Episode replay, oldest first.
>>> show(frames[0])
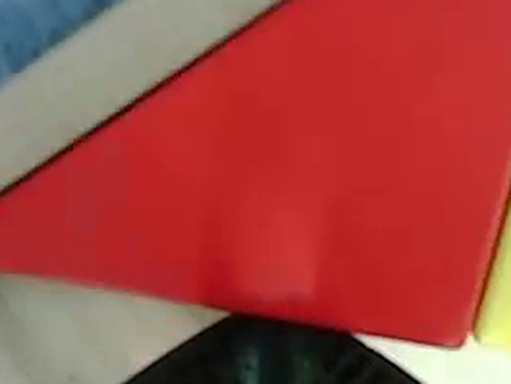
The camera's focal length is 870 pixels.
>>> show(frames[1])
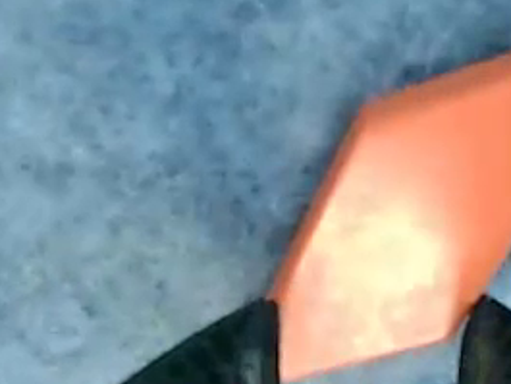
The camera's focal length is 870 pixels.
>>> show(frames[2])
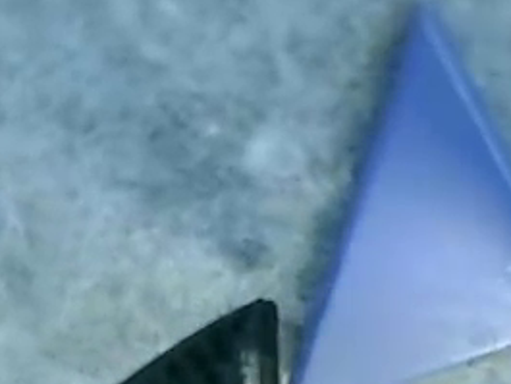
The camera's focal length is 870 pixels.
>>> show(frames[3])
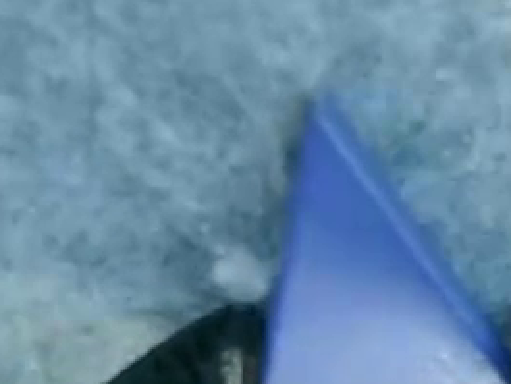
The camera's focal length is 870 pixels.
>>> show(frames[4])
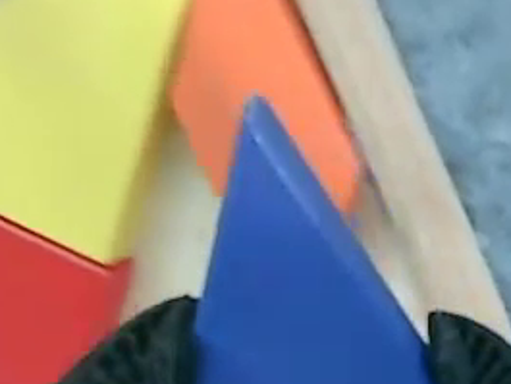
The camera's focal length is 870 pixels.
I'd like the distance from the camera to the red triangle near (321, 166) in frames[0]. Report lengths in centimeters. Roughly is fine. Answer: 10 cm
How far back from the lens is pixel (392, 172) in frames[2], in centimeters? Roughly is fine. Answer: 11 cm
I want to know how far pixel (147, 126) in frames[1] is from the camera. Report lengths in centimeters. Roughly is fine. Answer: 12 cm
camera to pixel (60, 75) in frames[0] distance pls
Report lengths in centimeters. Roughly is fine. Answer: 10 cm
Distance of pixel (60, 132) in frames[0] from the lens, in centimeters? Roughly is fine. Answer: 11 cm
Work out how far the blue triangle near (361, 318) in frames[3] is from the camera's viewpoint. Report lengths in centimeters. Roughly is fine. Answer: 11 cm
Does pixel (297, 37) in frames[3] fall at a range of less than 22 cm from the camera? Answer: yes
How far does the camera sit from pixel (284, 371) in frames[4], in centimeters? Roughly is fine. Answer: 12 cm
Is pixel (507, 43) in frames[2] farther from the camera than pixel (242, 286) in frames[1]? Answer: no
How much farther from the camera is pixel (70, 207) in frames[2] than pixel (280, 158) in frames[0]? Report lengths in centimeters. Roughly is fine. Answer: 2 cm
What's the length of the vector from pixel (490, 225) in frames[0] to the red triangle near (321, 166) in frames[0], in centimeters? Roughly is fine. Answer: 2 cm
